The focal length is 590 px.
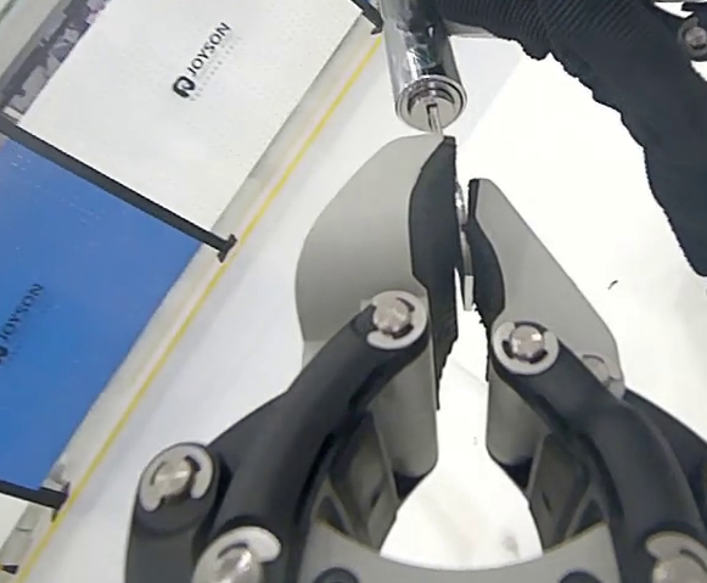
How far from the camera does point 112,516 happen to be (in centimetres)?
274.2

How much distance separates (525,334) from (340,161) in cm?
254.2

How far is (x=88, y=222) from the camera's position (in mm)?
2934

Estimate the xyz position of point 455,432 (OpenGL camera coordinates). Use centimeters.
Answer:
(5.6, -7.7, -33.2)

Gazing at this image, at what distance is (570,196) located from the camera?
1.282ft

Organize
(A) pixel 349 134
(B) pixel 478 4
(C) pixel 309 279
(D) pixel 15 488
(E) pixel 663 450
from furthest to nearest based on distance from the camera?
(D) pixel 15 488 → (A) pixel 349 134 → (B) pixel 478 4 → (C) pixel 309 279 → (E) pixel 663 450

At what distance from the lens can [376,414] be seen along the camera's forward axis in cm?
8.8

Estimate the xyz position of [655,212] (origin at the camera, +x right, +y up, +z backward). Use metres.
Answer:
(0.180, 0.045, -0.323)

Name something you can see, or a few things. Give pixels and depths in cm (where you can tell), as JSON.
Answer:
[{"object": "black fabric sleeve", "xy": [694, 169]}, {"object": "small flat metal key", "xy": [461, 201]}, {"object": "chrome lock cylinder", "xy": [416, 46], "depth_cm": 14.1}]

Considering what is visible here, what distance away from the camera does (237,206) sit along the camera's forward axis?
3.196m

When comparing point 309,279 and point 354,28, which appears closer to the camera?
point 309,279

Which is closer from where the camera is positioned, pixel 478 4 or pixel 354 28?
pixel 478 4

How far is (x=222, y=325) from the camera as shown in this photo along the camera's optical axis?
2771mm

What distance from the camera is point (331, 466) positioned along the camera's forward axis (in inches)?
3.18

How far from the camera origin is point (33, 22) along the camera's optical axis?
481.3cm

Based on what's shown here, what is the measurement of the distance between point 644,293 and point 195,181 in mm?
2968

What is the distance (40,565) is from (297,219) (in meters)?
2.108

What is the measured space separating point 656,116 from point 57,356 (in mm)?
3346
